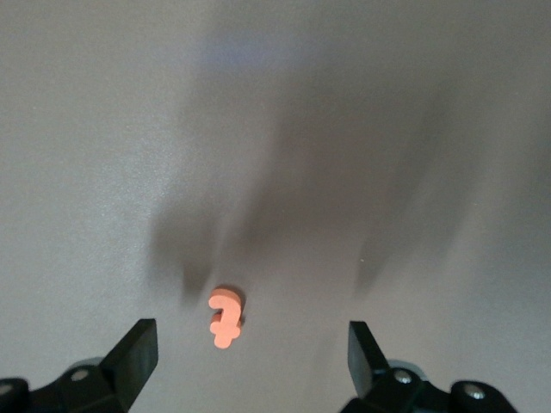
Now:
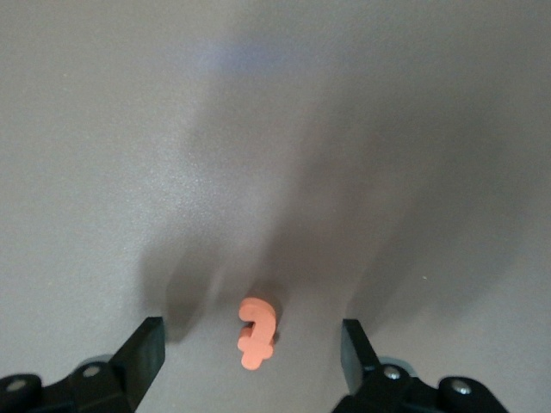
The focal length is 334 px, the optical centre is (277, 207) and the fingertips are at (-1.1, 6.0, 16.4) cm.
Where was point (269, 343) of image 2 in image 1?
[236, 325]
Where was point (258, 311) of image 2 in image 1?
[225, 299]
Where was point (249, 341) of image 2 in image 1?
[219, 324]
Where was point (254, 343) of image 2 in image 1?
[224, 326]
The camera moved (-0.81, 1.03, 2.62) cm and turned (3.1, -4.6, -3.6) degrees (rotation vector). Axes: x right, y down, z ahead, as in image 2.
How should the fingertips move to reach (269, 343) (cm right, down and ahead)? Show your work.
In image 1: (236, 325)
Lens distortion: small
Without the rotation = (236, 325) rotated by (-3.1, 4.6, 3.6) degrees = (254, 343)
Disparity in x = 254 − 269 = -15 px
Pixels from centre = 254 − 277 = -23 px
Depth = (focal length × move right − pixels from centre × move ahead) ÷ disparity = (334 × (-0.81) − (-23) × 2.62) ÷ (-15) = (-270.54 − (-60.26)) ÷ (-15) = -210.28 ÷ (-15) = 14.0 cm
Right of the camera = (x − centre x) × depth ÷ focal length = (269 − 277) × 14.0 ÷ 334 = -0.3 cm
Down from the camera = (y − centre y) × depth ÷ focal length = (343 − 207) × 14.0 ÷ 334 = 5.7 cm
Offset = (right, down, depth) − fingertips = (-0.3, 5.7, 14.0) − (-1.1, 6.0, 16.4) = (0.8, -0.3, -2.4) cm
Between the fingers? yes
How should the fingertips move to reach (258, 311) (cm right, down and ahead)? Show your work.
In image 1: (225, 299)
Lens distortion: small
Without the rotation = (225, 299) rotated by (-3.1, 4.6, 3.6) degrees = (245, 315)
Disparity in x = 245 − 258 = -13 px
Pixels from centre = 245 − 277 = -32 px
Depth = (focal length × move right − pixels from centre × move ahead) ÷ disparity = (334 × (-0.81) − (-32) × 2.62) ÷ (-13) = (-270.54 − (-83.84)) ÷ (-13) = -186.7 ÷ (-13) = 14.4 cm
Right of the camera = (x − centre x) × depth ÷ focal length = (258 − 277) × 14.4 ÷ 334 = -0.8 cm
Down from the camera = (y − centre y) × depth ÷ focal length = (311 − 207) × 14.4 ÷ 334 = 4.5 cm
Offset = (right, down, depth) − fingertips = (-0.8, 4.5, 14.4) − (-1.1, 6.0, 16.4) = (0.3, -1.5, -2.0) cm
Between the fingers? maybe
